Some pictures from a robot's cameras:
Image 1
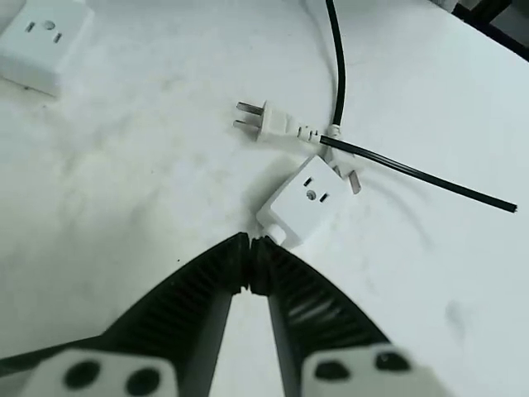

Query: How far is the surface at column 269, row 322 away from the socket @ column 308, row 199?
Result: The distance separating the surface at column 269, row 322 and the socket @ column 308, row 199 is roughly 64 mm.
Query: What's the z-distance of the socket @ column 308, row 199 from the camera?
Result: From the viewpoint of this photo, the socket @ column 308, row 199 is 193 mm away.
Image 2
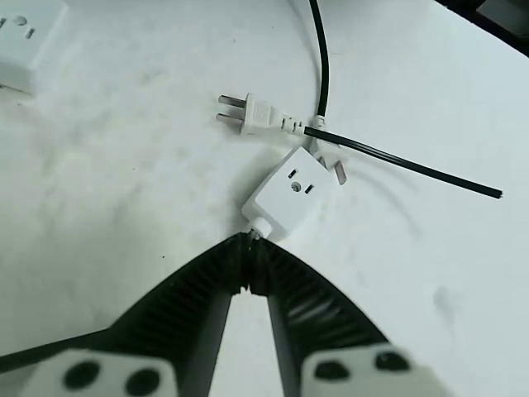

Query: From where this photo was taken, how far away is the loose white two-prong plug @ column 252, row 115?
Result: From the lens, the loose white two-prong plug @ column 252, row 115 is about 210 mm away.
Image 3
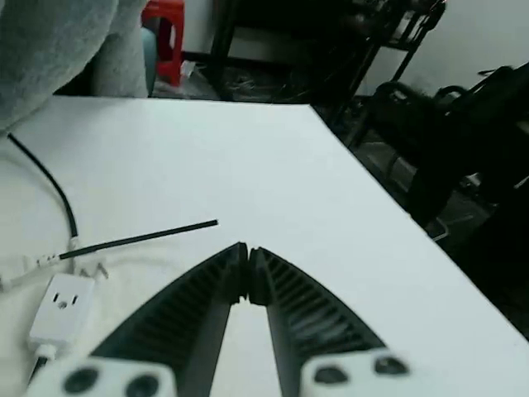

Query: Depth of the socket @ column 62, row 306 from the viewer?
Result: In this image, the depth of the socket @ column 62, row 306 is roughly 258 mm.
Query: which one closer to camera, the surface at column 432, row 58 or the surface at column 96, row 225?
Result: Out of the surface at column 432, row 58 and the surface at column 96, row 225, closest to the camera is the surface at column 96, row 225.
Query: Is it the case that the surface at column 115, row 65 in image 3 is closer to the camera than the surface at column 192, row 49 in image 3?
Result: Yes
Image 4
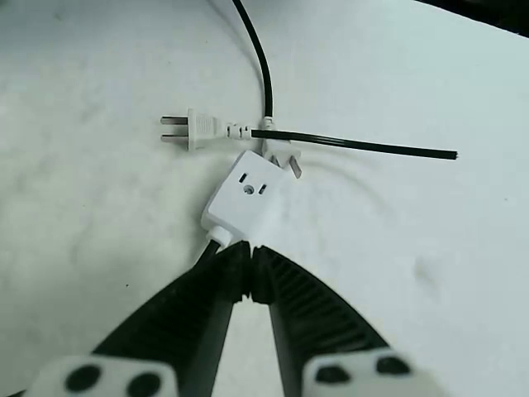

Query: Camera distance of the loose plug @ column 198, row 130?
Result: The loose plug @ column 198, row 130 lies at roughly 209 mm from the camera.
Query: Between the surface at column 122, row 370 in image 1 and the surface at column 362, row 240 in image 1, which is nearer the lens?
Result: Of the two, the surface at column 362, row 240 in image 1 and the surface at column 122, row 370 in image 1, the one nearest the camera is the surface at column 122, row 370 in image 1.
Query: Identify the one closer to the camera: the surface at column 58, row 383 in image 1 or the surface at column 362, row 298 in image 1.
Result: The nearer to the camera, of the surface at column 58, row 383 in image 1 and the surface at column 362, row 298 in image 1, is the surface at column 58, row 383 in image 1.
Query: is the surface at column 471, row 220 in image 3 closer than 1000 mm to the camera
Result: No
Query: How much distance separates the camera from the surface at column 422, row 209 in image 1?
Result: The depth of the surface at column 422, row 209 in image 1 is 252 mm.
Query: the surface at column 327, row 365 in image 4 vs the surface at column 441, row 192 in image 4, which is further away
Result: When the surface at column 327, row 365 in image 4 and the surface at column 441, row 192 in image 4 are compared by camera distance, the farther is the surface at column 441, row 192 in image 4.
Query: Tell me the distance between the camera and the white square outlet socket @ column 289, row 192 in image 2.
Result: Measured from the camera, the white square outlet socket @ column 289, row 192 in image 2 is 191 mm away.
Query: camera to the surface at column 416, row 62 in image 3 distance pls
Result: The surface at column 416, row 62 in image 3 lies at roughly 2158 mm from the camera.
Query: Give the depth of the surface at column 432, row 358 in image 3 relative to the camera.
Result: The depth of the surface at column 432, row 358 in image 3 is 342 mm.
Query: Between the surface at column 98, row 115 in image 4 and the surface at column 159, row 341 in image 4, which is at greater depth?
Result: Measured from the camera, the farther of the surface at column 98, row 115 in image 4 and the surface at column 159, row 341 in image 4 is the surface at column 98, row 115 in image 4.
